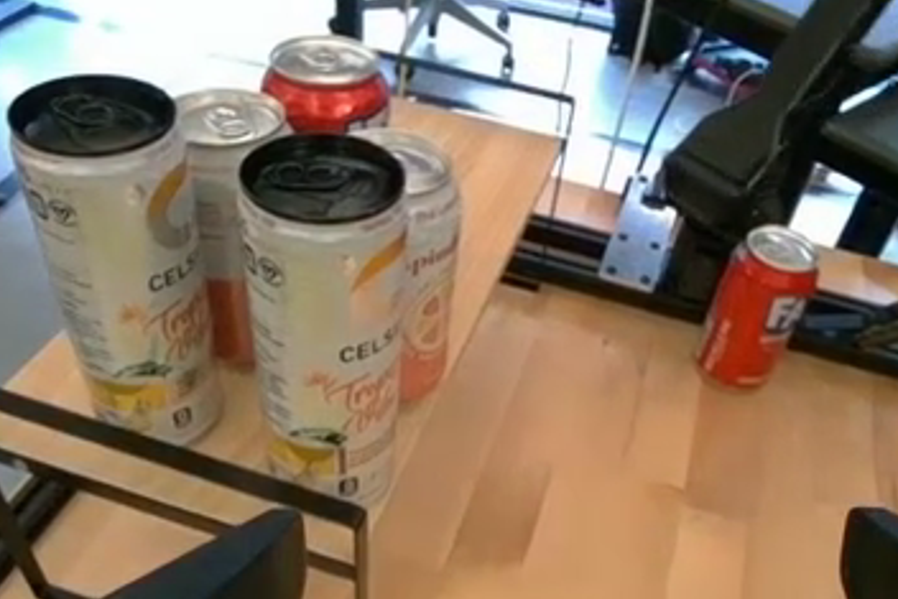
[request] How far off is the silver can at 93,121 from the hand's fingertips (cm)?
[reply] roughly 25.3 cm
